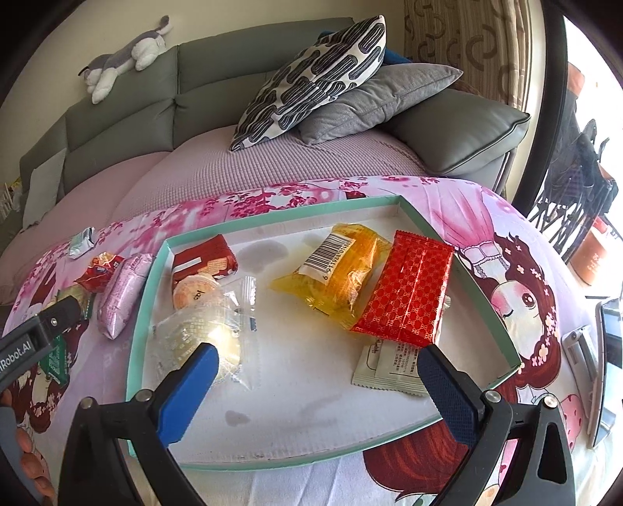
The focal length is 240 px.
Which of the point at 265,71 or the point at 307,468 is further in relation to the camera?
the point at 265,71

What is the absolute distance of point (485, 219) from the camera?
27.9 centimetres

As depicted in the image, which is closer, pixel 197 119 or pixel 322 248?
pixel 322 248

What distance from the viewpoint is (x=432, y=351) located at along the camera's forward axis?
92 millimetres

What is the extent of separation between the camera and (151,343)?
0.558ft

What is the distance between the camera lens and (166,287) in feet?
0.724

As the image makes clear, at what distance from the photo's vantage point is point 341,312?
16.7 cm

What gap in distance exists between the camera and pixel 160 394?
0.063 m

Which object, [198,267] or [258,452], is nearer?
[258,452]

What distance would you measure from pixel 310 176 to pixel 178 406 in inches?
14.65

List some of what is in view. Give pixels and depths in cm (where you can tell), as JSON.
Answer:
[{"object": "dark red box", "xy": [206, 261], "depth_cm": 21.2}, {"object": "yellow pack", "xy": [339, 280], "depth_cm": 16.7}, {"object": "clear-wrapped cake", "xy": [202, 339]}, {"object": "red patterned packet", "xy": [409, 287], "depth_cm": 17.0}, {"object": "white sachet", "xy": [386, 369], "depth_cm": 15.2}, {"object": "shallow teal-rimmed box", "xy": [155, 268], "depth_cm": 21.1}]

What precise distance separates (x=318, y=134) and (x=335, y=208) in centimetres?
26.2

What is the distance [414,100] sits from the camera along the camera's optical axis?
1.277ft

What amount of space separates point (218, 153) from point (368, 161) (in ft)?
1.055

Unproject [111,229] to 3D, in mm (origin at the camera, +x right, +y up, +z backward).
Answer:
(-376, 85, -316)

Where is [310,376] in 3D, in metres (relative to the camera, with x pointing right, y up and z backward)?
(-0.004, -0.073, -0.162)

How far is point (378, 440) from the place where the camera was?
0.123m

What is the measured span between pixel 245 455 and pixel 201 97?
1042 millimetres
